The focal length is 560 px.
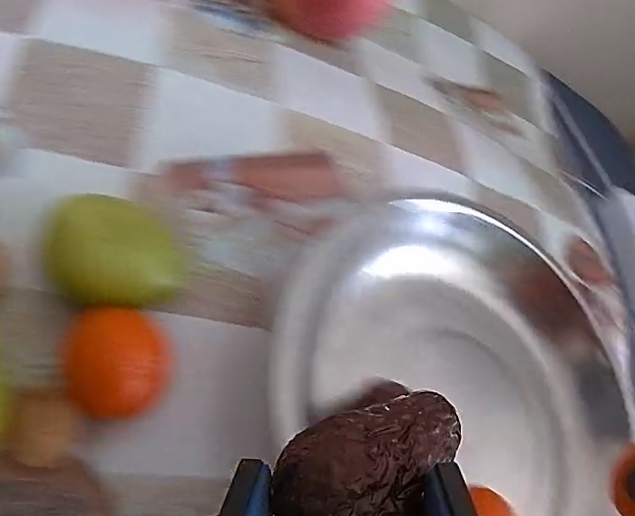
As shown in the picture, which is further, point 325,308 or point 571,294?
point 571,294

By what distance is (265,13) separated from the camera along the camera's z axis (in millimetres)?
332

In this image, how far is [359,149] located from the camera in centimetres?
30.0

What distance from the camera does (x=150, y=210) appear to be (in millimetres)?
223

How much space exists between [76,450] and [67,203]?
0.267ft

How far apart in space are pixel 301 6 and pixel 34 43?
0.161 m

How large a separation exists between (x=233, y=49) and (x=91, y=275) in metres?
0.175

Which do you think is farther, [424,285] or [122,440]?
[424,285]

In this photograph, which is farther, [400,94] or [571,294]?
[400,94]

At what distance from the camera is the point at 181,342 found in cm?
20.3

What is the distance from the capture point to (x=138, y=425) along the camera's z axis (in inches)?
7.04

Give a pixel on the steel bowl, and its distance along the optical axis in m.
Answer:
(514, 271), 0.302 m

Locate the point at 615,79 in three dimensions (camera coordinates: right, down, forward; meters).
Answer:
(0.346, -0.222, 0.571)

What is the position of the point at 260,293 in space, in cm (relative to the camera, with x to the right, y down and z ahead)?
(-2.4, 1.5, 23.3)

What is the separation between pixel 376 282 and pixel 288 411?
100 millimetres

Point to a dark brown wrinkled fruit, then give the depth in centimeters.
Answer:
(366, 477), 11.0 centimeters

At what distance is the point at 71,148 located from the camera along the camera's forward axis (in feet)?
0.707

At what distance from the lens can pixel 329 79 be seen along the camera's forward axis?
322 mm

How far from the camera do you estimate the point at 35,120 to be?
0.212 m
